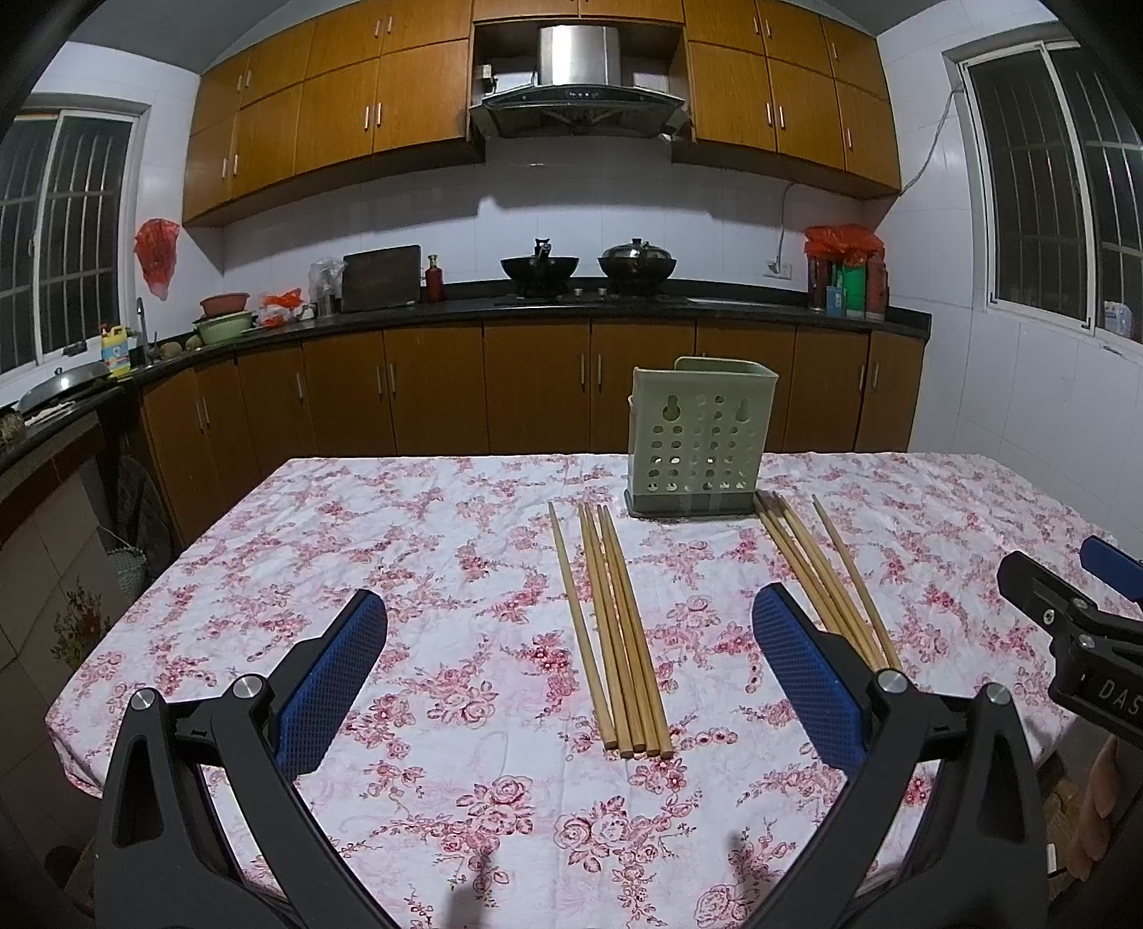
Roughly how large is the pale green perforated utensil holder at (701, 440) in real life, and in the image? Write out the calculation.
Actual size ~ 15.6 cm
Edge pixels: (697, 516), (705, 357)
Size in pixels = sqrt((705 - 697)**2 + (516 - 357)**2) = 159 px
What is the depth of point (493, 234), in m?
1.836
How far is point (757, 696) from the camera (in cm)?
21.8
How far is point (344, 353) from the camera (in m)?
1.479
